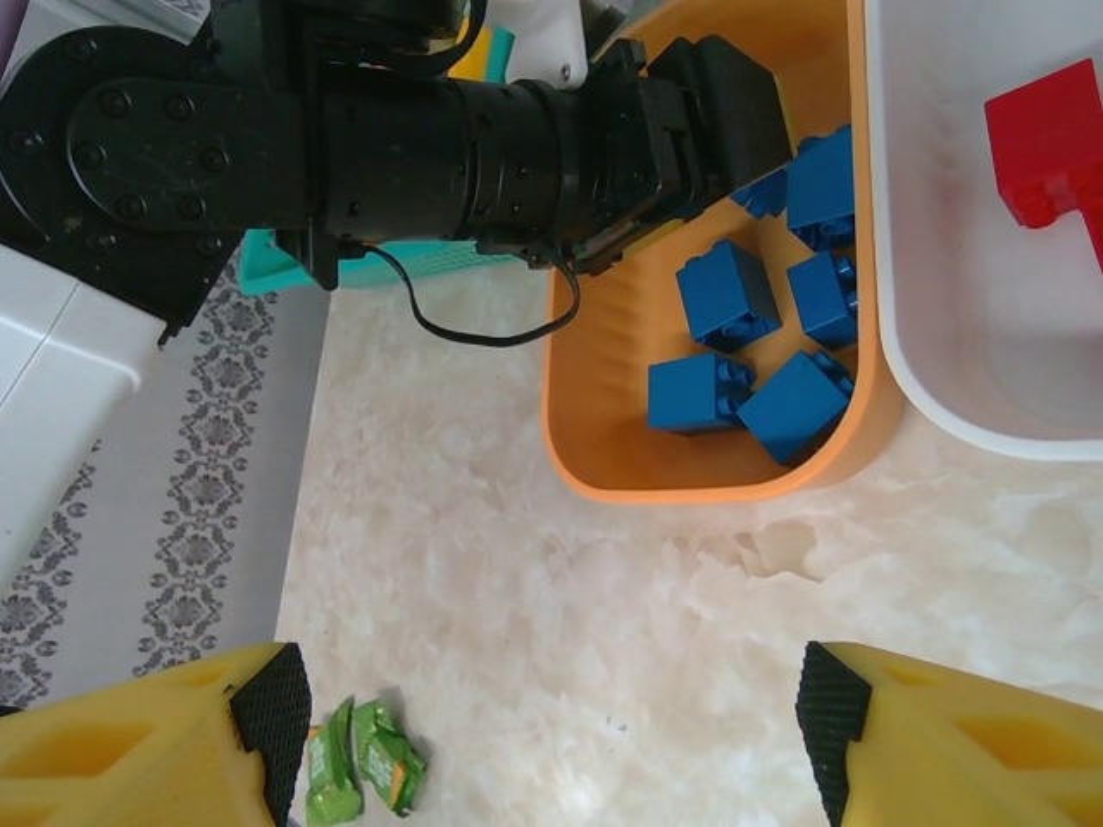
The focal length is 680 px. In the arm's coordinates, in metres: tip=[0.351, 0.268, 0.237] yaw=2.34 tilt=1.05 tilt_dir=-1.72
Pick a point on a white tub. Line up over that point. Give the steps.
White tub: at (965, 414)
Going straight down, the gripper lands at: (1006, 645)
Error right in the picture ~ 0.016 m, after correcting for the viewing angle (in raw pixels, the point is left of the landing spot)
Error up in the picture ~ 0.071 m
Picture right, in the arm's axes = (cos(yaw), sin(yaw)) = (cos(2.34), sin(2.34)) = (-0.696, 0.718)
Picture up, in the arm's axes = (-sin(yaw), cos(yaw)) = (-0.718, -0.696)
Move = error right * picture right + error up * picture up = 0.016 * (-0.696, 0.718) + 0.071 * (-0.718, -0.696) = (-0.062, -0.038) m
New position = tip + move = (0.351, 0.268) + (-0.062, -0.038) = (0.289, 0.230) m
Length of the move = sqrt((-0.062)**2 + (-0.038)**2) = 0.073 m
Lined up already (within 0.02 m)? 0.073 >= 0.02, so no
